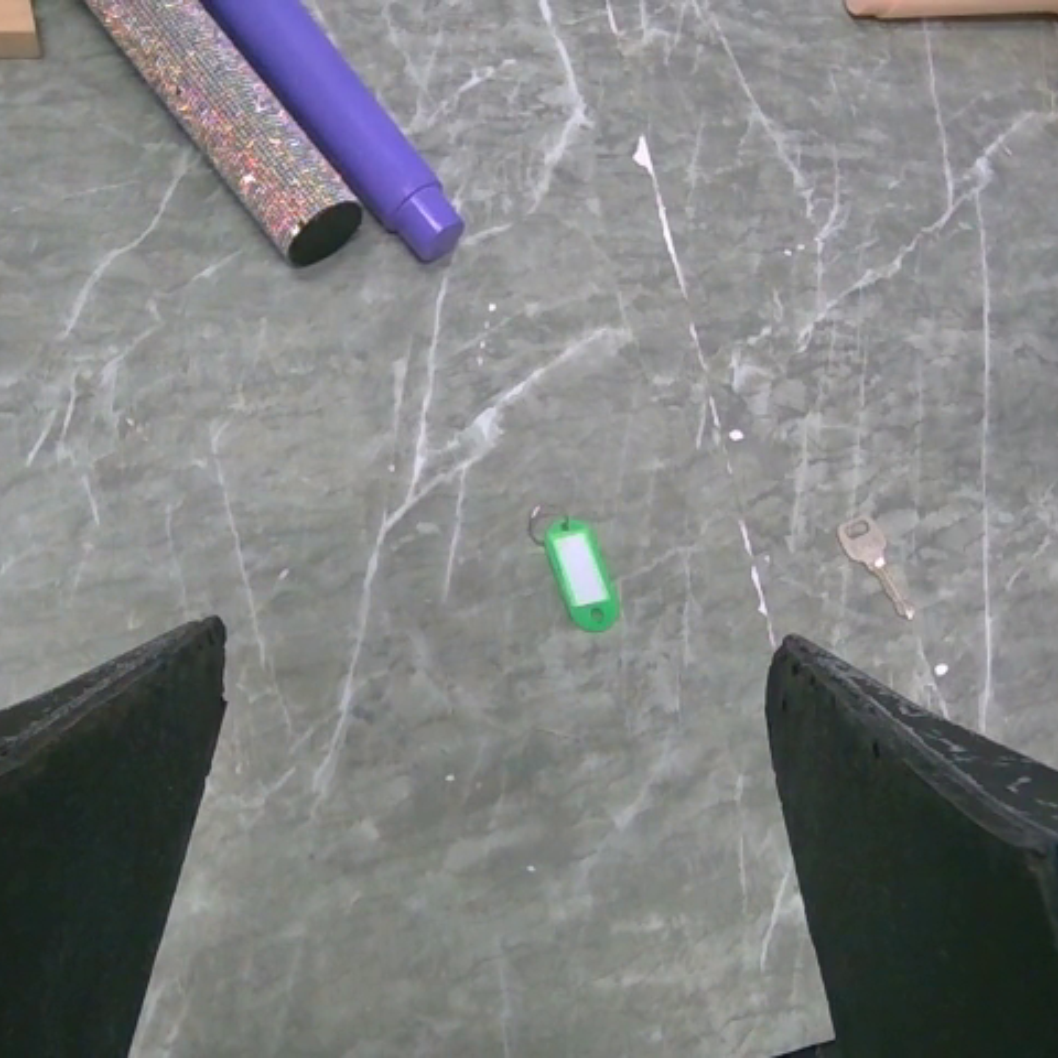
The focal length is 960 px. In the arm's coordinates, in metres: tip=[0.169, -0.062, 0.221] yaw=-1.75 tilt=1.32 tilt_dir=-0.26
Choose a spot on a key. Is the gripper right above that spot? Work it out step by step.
Key: pixel (862, 541)
Where the gripper would land: (329, 815)
Offset right in the picture ≈ 0.236 m
Offset up in the picture ≈ 0.135 m
Picture right, in the arm's axes = (cos(yaw), sin(yaw)) = (cos(-1.75), sin(-1.75)) = (-0.178, -0.984)
Picture up, in the arm's axes = (-sin(yaw), cos(yaw)) = (0.984, -0.178)
Move = offset right × picture right + offset up × picture up = 0.236 × (-0.178, -0.984) + 0.135 × (0.984, -0.178) = (0.091, -0.256) m
Target = tip + move = (0.169, -0.062) + (0.091, -0.256) = (0.260, -0.318) m
Distance to move = √(0.091² + (-0.256)²) = 0.272 m
Lined up (within 0.02 m)? 0.272 ≥ 0.02, so no
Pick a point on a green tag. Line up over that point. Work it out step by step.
Green tag: pixel (571, 545)
Where the gripper would land: (329, 815)
Offset right in the picture ≈ 0.089 m
Offset up in the picture ≈ 0.113 m
Picture right, in the arm's axes = (cos(yaw), sin(yaw)) = (cos(-1.75), sin(-1.75)) = (-0.178, -0.984)
Picture up, in the arm's axes = (-sin(yaw), cos(yaw)) = (0.984, -0.178)
Move = offset right × picture right + offset up × picture up = 0.089 × (-0.178, -0.984) + 0.113 × (0.984, -0.178) = (0.095, -0.108) m
Target = tip + move = (0.169, -0.062) + (0.095, -0.108) = (0.264, -0.170) m
Distance to move = √(0.095² + (-0.108)²) = 0.144 m
Lined up already (within 0.02 m)? 0.144 ≥ 0.02, so no
